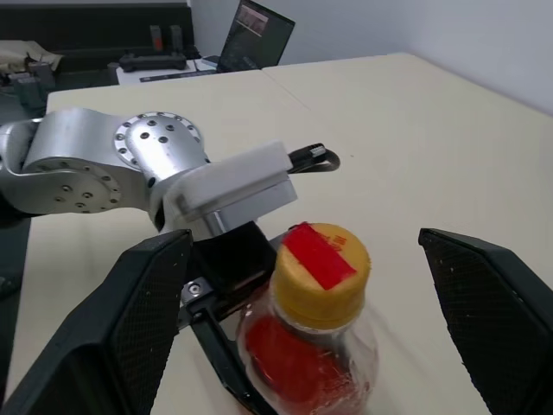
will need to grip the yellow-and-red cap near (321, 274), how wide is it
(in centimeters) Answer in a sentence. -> The width of the yellow-and-red cap near (321, 274) is 2.7 centimeters.
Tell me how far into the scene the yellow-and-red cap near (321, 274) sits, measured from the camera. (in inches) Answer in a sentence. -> From where the picture was taken, the yellow-and-red cap near (321, 274) is about 3.9 inches away.
